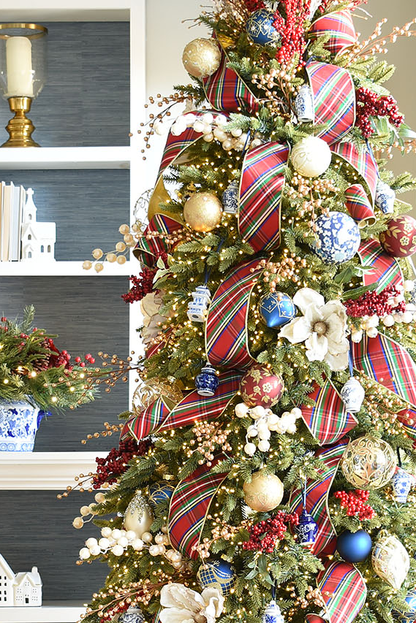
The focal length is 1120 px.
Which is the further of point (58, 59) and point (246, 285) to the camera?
point (58, 59)

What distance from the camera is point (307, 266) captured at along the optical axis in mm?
2376

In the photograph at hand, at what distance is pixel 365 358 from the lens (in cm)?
241

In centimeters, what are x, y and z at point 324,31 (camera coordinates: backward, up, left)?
(-254, 60, -25)

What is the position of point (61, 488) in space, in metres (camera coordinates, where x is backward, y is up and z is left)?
(-3.40, -0.54, 0.45)

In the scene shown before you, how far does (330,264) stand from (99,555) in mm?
828

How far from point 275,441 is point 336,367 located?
20 centimetres

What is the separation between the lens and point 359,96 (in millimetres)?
2557

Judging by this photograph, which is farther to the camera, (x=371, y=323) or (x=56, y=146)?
(x=56, y=146)

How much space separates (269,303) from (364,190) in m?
0.36

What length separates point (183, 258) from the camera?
2.44m

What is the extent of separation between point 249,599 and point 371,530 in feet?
1.01

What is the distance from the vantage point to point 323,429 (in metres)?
2.32

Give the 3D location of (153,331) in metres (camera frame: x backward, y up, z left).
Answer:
(-2.52, -0.05, 0.12)

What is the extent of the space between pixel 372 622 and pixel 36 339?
1416mm

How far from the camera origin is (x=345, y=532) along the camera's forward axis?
2339mm

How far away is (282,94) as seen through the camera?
250 centimetres

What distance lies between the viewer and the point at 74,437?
3659 mm

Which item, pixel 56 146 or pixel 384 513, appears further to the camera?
pixel 56 146

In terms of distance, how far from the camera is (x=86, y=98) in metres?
3.82

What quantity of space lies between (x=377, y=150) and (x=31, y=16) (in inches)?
62.6
